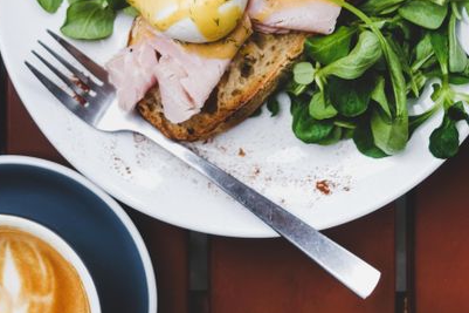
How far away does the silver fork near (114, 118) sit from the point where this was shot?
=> 56.7 centimeters
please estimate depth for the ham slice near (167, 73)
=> 55.2 centimeters
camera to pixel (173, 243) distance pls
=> 59.9 centimeters
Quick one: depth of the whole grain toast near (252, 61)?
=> 56.6 centimeters
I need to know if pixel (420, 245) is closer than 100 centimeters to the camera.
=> yep
